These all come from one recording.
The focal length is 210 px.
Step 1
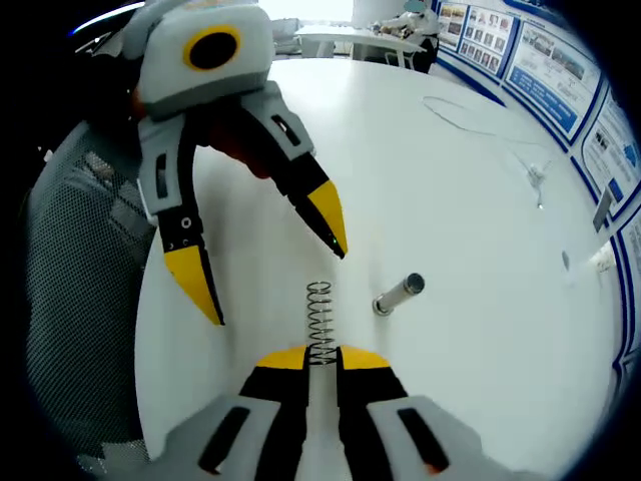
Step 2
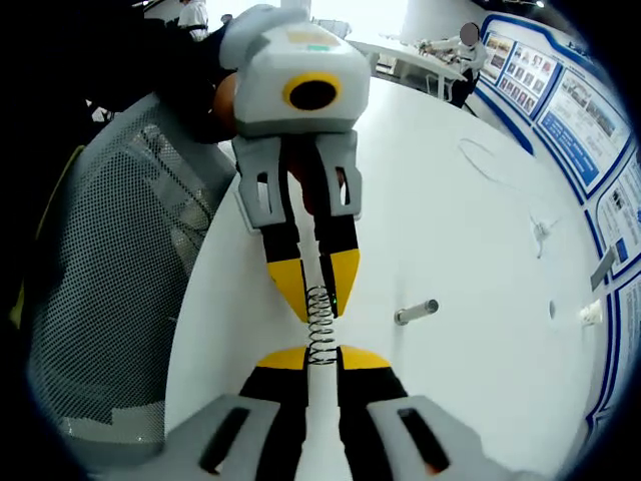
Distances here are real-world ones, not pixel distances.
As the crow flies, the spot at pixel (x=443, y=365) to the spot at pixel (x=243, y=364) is 8.0 in.
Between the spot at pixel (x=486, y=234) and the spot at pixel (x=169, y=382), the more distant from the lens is the spot at pixel (x=486, y=234).
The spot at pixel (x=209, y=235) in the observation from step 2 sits 8.6 in from the camera.
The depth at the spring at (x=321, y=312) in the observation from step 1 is 5.9 in.
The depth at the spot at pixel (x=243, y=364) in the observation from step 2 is 6.4 in.
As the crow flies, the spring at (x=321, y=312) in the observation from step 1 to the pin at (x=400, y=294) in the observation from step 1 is 2.6 in.
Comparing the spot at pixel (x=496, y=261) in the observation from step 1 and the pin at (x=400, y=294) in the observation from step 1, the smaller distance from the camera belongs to the pin at (x=400, y=294) in the observation from step 1.
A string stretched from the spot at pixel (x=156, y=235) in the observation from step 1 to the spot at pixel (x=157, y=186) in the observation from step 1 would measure 5.3 in.
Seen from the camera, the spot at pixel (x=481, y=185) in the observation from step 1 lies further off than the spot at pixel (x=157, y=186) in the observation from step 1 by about 5.5 in.
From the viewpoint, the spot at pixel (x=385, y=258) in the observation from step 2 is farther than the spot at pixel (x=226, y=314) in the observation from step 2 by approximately 1.7 in.
